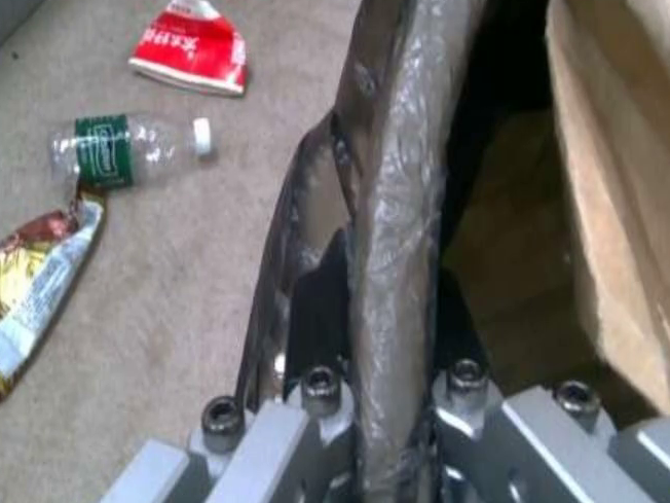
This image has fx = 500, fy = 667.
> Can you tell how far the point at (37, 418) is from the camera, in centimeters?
43.2 cm
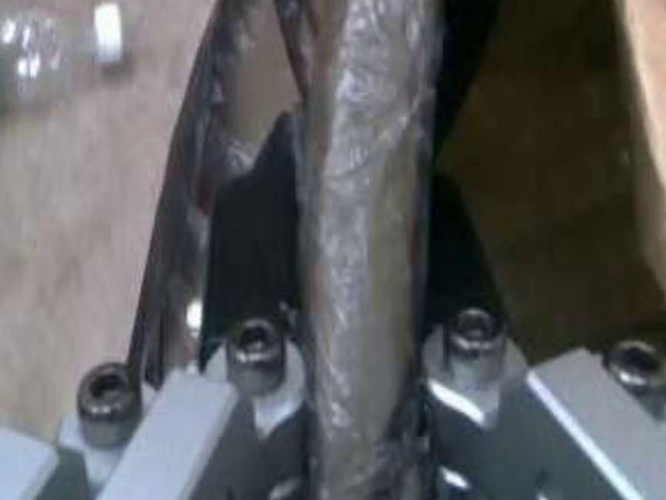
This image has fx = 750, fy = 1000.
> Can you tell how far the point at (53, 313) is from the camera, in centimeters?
45.5 cm
